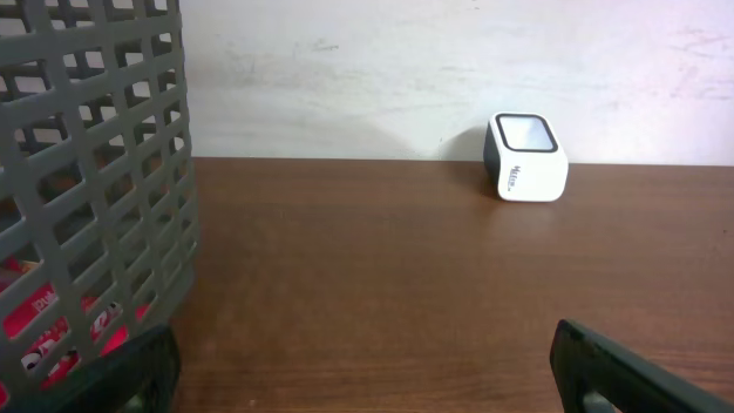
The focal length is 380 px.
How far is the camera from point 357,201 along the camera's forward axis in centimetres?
50.9

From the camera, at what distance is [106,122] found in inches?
7.84

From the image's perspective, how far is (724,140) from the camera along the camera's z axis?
24.45 inches

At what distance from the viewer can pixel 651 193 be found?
21.49 inches

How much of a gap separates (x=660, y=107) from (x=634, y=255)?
321mm

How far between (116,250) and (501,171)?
430mm

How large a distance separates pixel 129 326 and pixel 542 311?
0.326 meters

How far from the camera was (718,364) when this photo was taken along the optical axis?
0.294 m

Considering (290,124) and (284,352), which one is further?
(290,124)

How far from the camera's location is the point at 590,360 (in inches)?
3.10

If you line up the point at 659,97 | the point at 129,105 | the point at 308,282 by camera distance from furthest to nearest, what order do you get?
the point at 659,97, the point at 308,282, the point at 129,105

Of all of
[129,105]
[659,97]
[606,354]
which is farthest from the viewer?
[659,97]

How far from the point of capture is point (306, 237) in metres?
0.434

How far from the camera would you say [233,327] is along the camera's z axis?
0.317 meters

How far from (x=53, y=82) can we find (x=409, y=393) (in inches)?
10.64

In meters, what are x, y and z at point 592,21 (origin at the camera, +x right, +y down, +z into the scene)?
(0.319, -0.261, 0.533)

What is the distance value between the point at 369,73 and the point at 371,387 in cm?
44.1

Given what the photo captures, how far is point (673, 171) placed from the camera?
61.4cm

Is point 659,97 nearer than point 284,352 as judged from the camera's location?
No

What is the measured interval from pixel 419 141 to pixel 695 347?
16.74 inches

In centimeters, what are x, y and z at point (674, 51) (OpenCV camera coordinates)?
(45.2, -22.8, 55.2)

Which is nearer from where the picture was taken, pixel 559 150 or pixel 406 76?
pixel 559 150

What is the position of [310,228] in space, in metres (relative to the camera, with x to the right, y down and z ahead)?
(-0.067, 0.026, 0.450)
